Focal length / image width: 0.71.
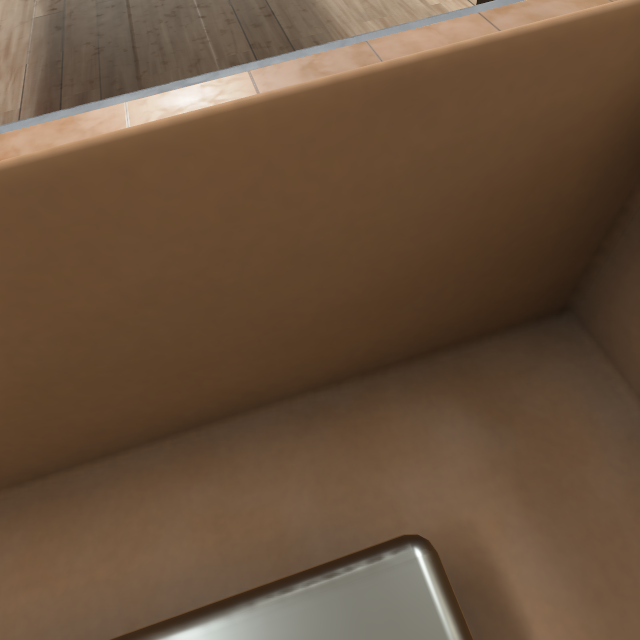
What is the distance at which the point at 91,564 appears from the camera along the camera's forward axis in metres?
0.226

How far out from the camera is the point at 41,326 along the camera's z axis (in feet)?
0.533

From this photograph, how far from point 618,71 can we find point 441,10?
6.376 feet

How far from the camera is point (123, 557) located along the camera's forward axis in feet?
0.743

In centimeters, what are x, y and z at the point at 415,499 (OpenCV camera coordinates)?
(4.7, 8.9, 22.9)

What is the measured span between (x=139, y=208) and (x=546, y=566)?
8.76 inches

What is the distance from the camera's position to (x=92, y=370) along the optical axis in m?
0.190

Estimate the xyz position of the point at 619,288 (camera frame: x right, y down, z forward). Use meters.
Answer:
(0.150, -0.016, 0.232)

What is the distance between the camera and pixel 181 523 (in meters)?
0.233

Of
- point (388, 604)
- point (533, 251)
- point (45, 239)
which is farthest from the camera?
point (533, 251)

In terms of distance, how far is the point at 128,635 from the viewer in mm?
164

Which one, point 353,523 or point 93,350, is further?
point 353,523

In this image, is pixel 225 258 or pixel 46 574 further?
pixel 46 574

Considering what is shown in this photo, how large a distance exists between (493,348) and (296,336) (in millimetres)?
126

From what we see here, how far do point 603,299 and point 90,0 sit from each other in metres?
2.626

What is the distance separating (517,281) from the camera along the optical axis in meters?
0.235

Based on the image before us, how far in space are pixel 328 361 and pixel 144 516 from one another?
0.123 metres

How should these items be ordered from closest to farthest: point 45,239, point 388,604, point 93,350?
point 45,239 < point 388,604 < point 93,350

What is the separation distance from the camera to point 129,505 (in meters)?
0.240

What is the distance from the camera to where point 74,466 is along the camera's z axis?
25.1cm

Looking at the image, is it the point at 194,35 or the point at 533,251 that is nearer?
the point at 533,251

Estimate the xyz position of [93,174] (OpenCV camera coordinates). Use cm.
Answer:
(-6.1, -3.9, 12.4)

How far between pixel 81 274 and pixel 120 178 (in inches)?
1.56
